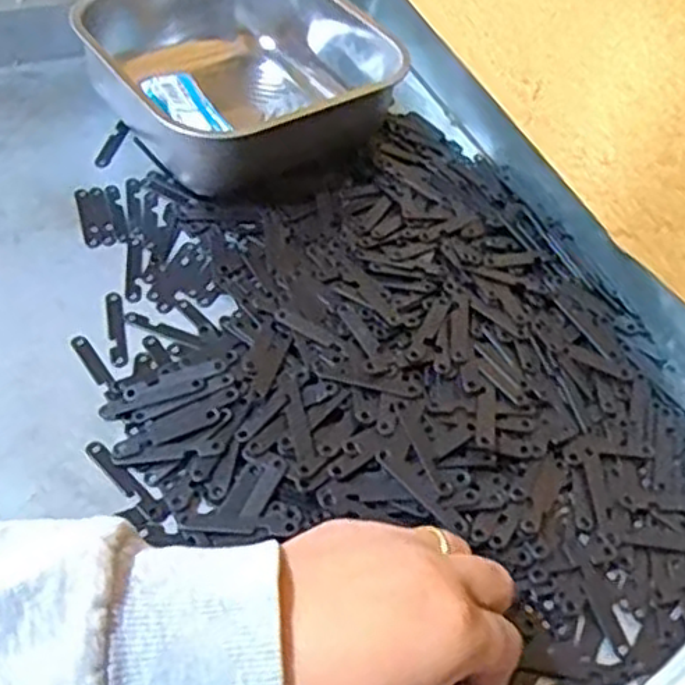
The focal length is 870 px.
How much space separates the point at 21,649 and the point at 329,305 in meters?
0.249

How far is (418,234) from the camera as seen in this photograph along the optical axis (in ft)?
1.672

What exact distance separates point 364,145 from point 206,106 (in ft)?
0.353

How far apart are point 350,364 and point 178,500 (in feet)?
0.361

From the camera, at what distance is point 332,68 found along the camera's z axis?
2.016 feet

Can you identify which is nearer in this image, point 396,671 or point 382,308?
point 396,671

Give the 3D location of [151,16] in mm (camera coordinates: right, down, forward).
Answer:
(-133, -227, 590)

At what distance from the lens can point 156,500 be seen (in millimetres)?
384

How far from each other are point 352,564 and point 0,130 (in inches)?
15.46

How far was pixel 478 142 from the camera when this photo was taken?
59.9 centimetres

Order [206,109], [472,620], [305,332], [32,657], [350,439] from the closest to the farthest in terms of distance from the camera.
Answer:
[32,657] < [472,620] < [350,439] < [305,332] < [206,109]

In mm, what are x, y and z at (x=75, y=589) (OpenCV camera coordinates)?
(-82, 76, 264)

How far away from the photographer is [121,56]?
0.580m

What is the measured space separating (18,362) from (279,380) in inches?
5.18

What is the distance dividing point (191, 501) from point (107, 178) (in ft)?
0.783

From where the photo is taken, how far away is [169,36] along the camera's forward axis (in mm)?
603

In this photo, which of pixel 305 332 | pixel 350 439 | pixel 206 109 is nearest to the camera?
pixel 350 439

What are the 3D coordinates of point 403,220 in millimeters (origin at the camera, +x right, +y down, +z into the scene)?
(36, -73, 521)

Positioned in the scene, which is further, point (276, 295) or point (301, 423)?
point (276, 295)

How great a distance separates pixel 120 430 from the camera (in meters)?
0.408

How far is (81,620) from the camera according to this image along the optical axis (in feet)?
0.856

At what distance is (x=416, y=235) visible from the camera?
508mm
